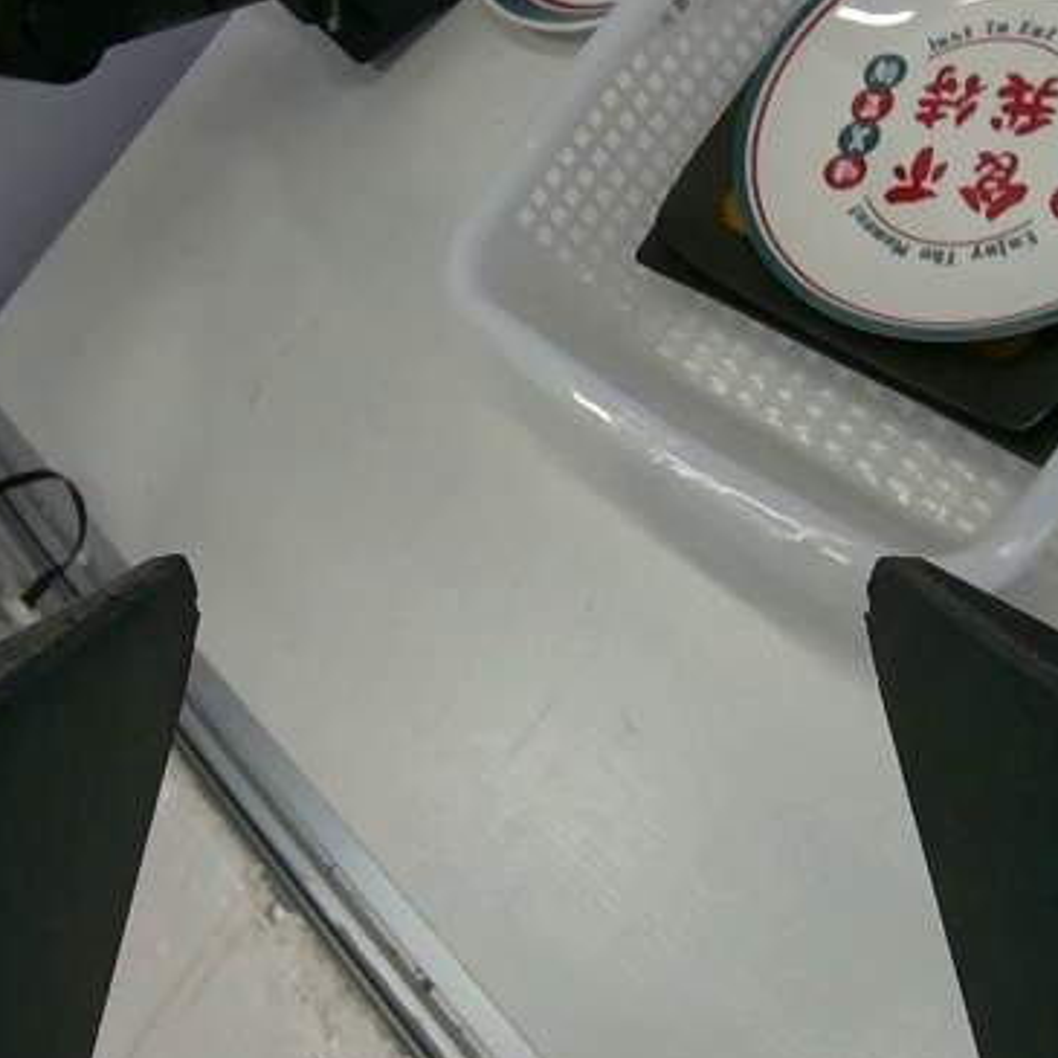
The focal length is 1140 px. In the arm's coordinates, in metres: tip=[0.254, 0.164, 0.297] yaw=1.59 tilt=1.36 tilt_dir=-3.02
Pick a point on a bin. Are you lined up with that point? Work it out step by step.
Bin: at (760, 404)
Where the gripper would land if it went straight down: (933, 851)
Offset right in the picture ≈ -0.041 m
Offset up in the picture ≈ 0.182 m
Picture right, in the arm's axes = (cos(yaw), sin(yaw)) = (cos(1.59), sin(1.59)) = (-0.019, 1.000)
Picture up, in the arm's axes = (-sin(yaw), cos(yaw)) = (-1.000, -0.019)
Move = offset right · picture right + offset up · picture up = -0.041 · (-0.019, 1.000) + 0.182 · (-1.000, -0.019) = (-0.181, -0.044) m
Goal = tip + move = (0.254, 0.164) + (-0.181, -0.044) = (0.073, 0.120) m
Distance to move = √((-0.181)² + (-0.044)²) = 0.186 m
Lined up (within 0.02 m)? 0.186 ≥ 0.02, so no
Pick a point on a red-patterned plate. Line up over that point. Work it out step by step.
Red-patterned plate: at (1007, 114)
Where the gripper would land if it went straight down: (933, 851)
Offset right in the picture ≈ 0.080 m
Offset up in the picture ≈ 0.260 m
Picture right, in the arm's axes = (cos(yaw), sin(yaw)) = (cos(1.59), sin(1.59)) = (-0.019, 1.000)
Picture up, in the arm's axes = (-sin(yaw), cos(yaw)) = (-1.000, -0.019)
Move = offset right · picture right + offset up · picture up = 0.080 · (-0.019, 1.000) + 0.260 · (-1.000, -0.019) = (-0.262, 0.075) m
Goal = tip + move = (0.254, 0.164) + (-0.262, 0.075) = (-0.008, 0.239) m
Distance to move = √((-0.262)² + 0.075²) = 0.273 m
Lined up before moving (within 0.02 m)? 0.273 ≥ 0.02, so no
